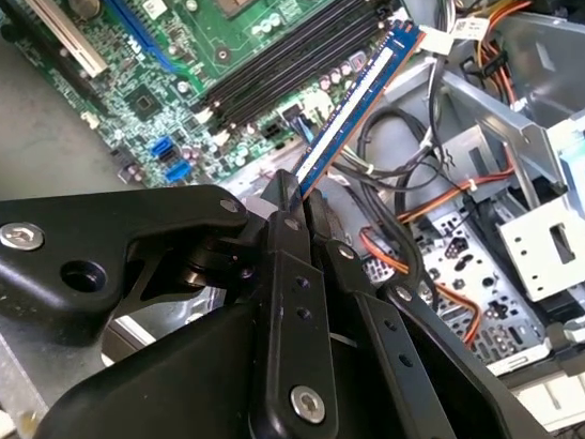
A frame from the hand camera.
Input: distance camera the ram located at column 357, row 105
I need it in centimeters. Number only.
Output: 15.3
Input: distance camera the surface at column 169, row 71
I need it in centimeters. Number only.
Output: 30.6
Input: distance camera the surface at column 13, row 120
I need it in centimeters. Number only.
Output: 26.0
